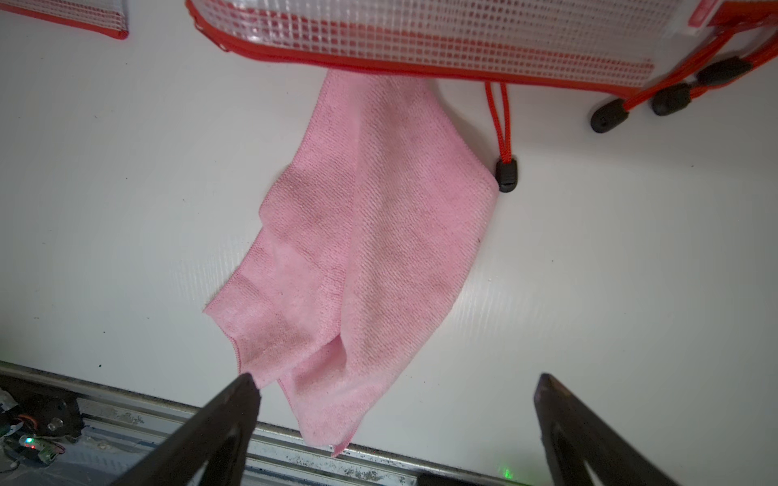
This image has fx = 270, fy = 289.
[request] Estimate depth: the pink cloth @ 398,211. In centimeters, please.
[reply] The camera is 19.6 centimeters from the pink cloth @ 398,211.
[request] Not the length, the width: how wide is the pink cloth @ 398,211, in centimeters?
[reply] Roughly 16.8 centimeters.
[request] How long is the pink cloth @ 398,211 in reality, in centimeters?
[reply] Maybe 27.5 centimeters.
